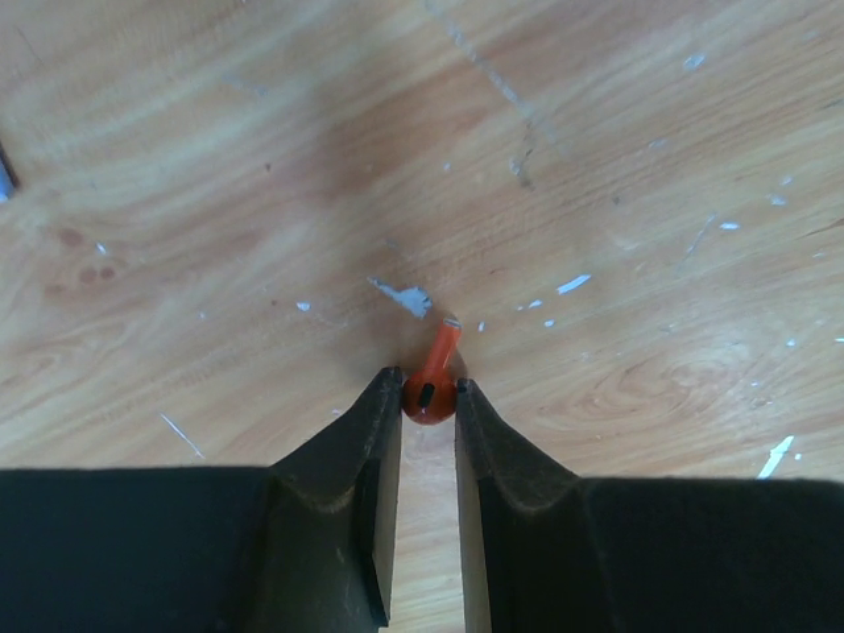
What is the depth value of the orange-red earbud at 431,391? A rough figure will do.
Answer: Around 6 in
